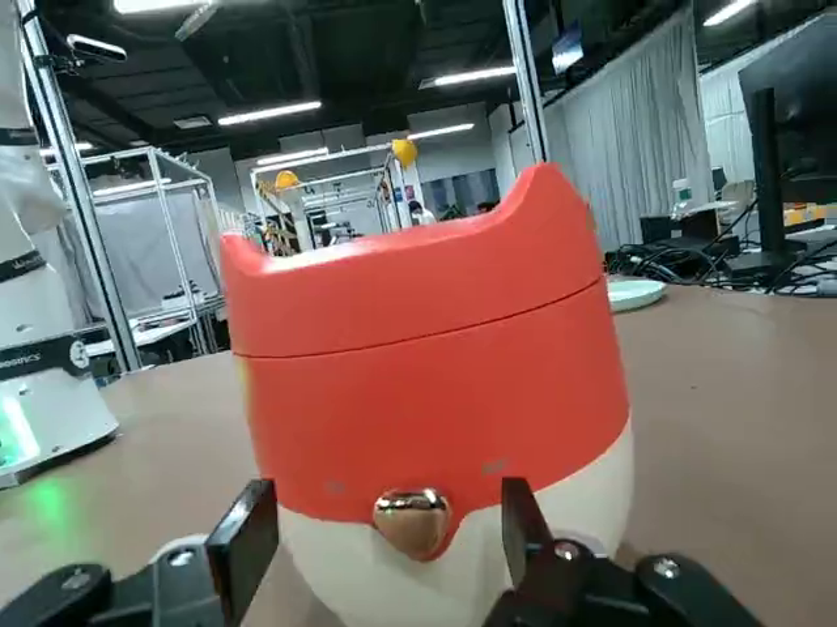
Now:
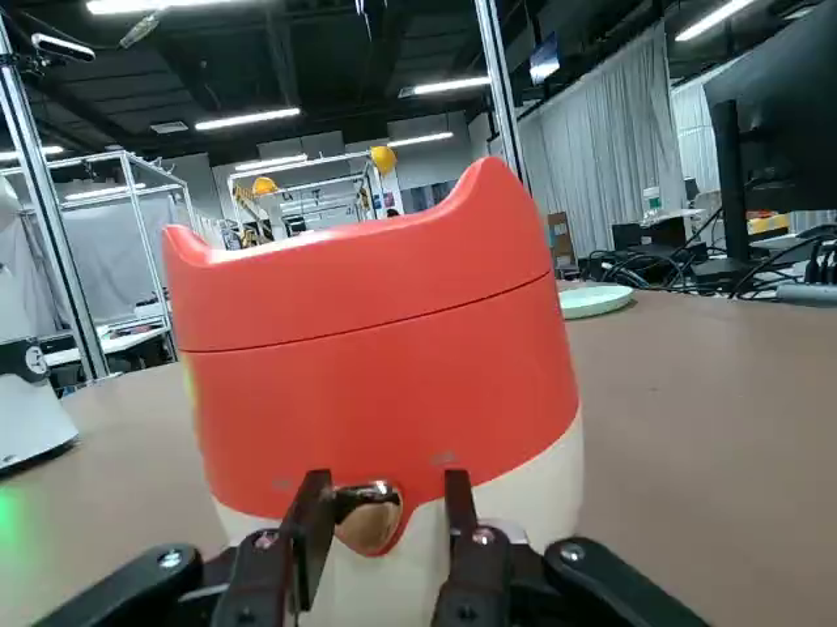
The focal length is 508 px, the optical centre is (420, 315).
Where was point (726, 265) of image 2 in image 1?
[762, 259]
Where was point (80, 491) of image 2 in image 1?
[125, 482]
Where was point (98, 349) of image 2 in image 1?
[131, 342]
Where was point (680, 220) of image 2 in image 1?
[712, 212]
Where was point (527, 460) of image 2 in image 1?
[585, 464]
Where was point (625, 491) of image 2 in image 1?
[669, 492]
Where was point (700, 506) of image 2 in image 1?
[748, 508]
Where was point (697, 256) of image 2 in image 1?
[730, 250]
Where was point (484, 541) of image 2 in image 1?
[567, 556]
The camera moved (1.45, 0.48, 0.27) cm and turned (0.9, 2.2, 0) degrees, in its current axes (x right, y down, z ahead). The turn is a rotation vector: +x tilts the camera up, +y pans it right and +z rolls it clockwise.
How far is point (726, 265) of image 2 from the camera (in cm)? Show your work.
Same point in image 1: (762, 259)
Lens distortion: small
Without the rotation = (762, 259) rotated by (-0.9, -2.2, 0) degrees = (734, 268)
Shift in x = 734 - 726 = 8 px, too small to triangulate
Depth ≈ 91.5 cm
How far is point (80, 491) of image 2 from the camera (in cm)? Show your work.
Same point in image 1: (125, 482)
Lens distortion: small
Without the rotation = (125, 482) rotated by (-0.9, -2.2, 0) degrees = (97, 495)
Shift in x = 97 - 80 = 17 px
Pixels from centre = 97 - 420 = -323 px
Depth = (focal length · move right - pixels from centre · move ahead) / shift = (508 · 1.45 - (-323) · 0.27) / 17 = (736.6 - (-87.21)) / 17 = 823.81 / 17 = 48.5 cm
